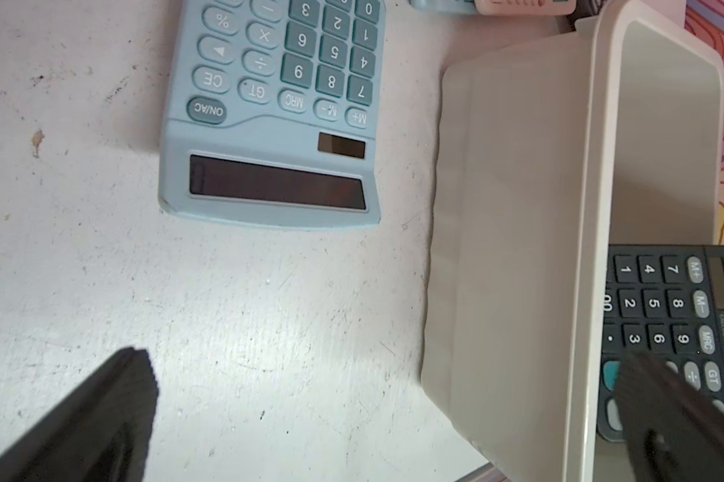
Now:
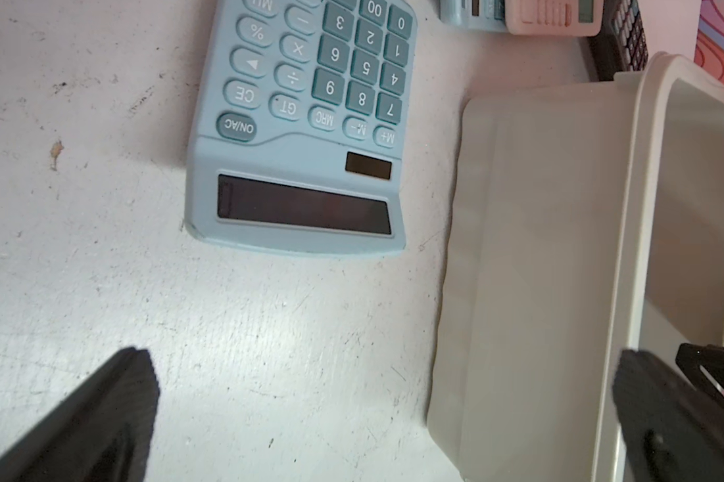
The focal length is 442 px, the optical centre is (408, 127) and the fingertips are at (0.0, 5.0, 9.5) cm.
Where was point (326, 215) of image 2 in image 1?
[300, 192]
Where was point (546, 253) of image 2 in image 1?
[518, 215]
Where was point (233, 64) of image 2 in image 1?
[200, 51]
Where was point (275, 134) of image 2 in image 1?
[245, 116]
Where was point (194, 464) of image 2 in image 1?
[187, 434]
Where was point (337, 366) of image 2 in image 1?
[324, 342]
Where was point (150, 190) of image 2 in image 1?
[129, 174]
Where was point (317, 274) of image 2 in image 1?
[300, 252]
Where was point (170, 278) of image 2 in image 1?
[154, 258]
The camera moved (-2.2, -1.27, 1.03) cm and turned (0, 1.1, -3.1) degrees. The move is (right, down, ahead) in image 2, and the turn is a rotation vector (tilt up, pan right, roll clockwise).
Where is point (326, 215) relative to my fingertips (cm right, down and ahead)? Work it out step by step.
Match in image 1: (300, 192)
Lens distortion: small
Without the rotation = (300, 192) rotated by (0, -1.1, 3.1) degrees = (288, 186)
Disparity in x = 288 - 326 = -38 px
Pixels from centre = 288 - 408 = -120 px
Depth = (focal length * move right - pixels from centre * move ahead) / disparity = (442 * (-2.2) - (-120) * 1.03) / (-38) = (-972.4 - (-123.6)) / (-38) = -848.8 / (-38) = 22.3 cm
Right of the camera ~ -4.1 cm
Down from the camera ~ 4.2 cm
Offset = (right, down, depth) - fingertips = (-4.1, 4.2, 22.3) - (0.0, 5.0, 9.5) = (-4.1, -0.8, 12.8) cm
Is that point where the fingertips would close? no
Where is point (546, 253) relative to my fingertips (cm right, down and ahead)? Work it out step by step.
Match in image 1: (518, 215)
Lens distortion: small
Without the rotation = (518, 215) rotated by (0, -1.1, 3.1) degrees = (504, 220)
Disparity in x = 504 - 546 = -42 px
Pixels from centre = 504 - 408 = 96 px
Depth = (focal length * move right - pixels from centre * move ahead) / disparity = (442 * (-2.2) - 96 * 1.03) / (-42) = (-972.4 - 98.88) / (-42) = -1071.28 / (-42) = 25.5 cm
Right of the camera ~ 8.0 cm
Down from the camera ~ 6.8 cm
Offset = (right, down, depth) - fingertips = (8.0, 6.8, 25.5) - (0.0, 5.0, 9.5) = (8.0, 1.8, 16.0) cm
Is that point where the fingertips would close? no
